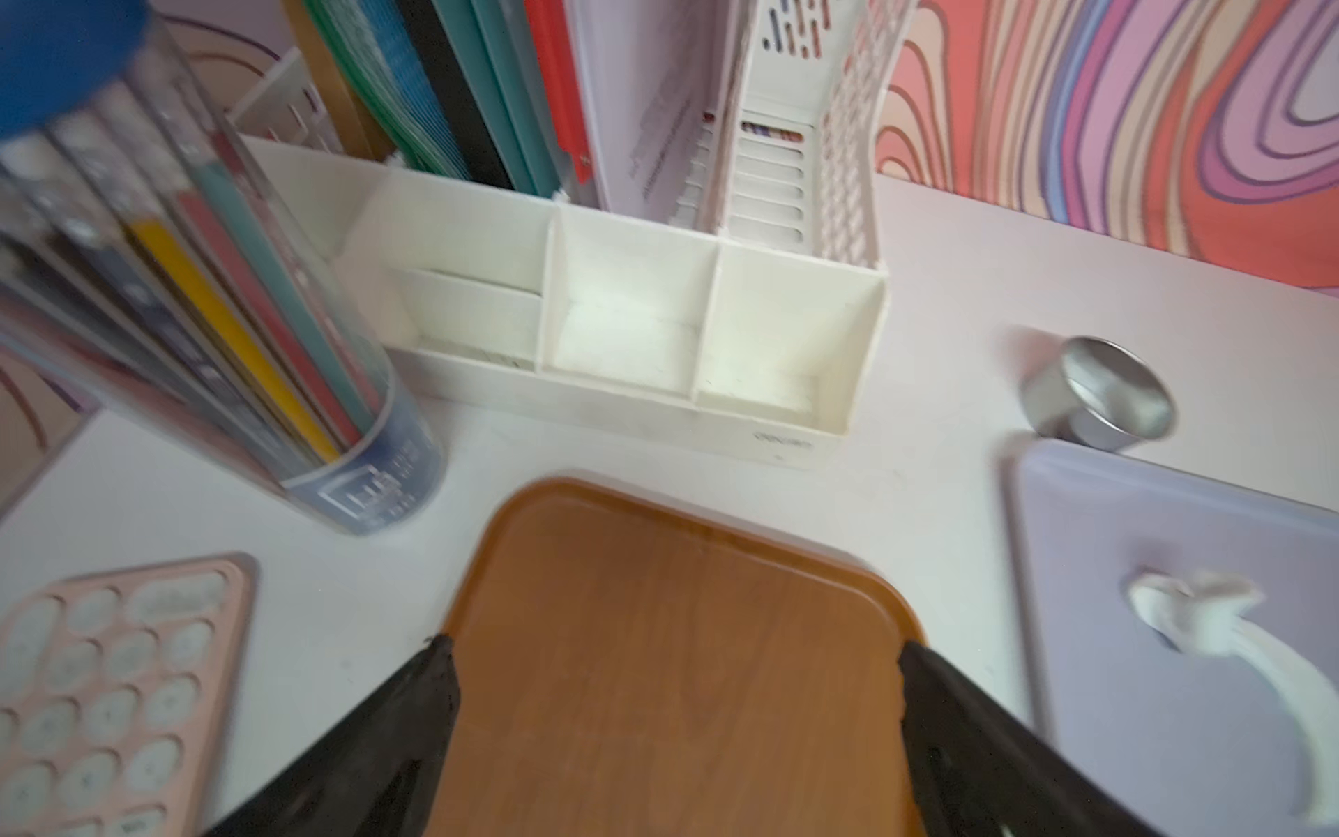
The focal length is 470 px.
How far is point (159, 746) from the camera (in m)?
0.177
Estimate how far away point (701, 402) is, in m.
0.281
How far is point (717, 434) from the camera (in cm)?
25.2
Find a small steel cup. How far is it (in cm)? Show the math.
Pixel: (1102, 395)
Edge pixels: (1087, 446), (1112, 343)
Size in pixels = √((1112 − 1087)² + (446 − 343)²) = 106 px
Physical size ≈ 6.8 cm
Distance from the camera = focal length × physical size / size in pixels = 470 × 6.8 / 106 = 30.2 cm
